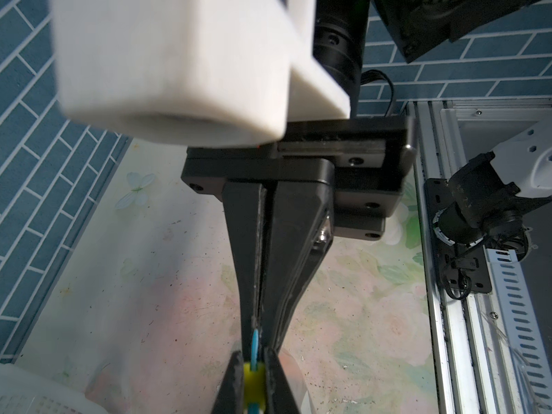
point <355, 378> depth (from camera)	34.0 cm
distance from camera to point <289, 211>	10.0 cm
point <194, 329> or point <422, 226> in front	point <194, 329>
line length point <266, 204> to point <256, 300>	4.0 cm
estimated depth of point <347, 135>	9.7 cm
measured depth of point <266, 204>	10.8 cm
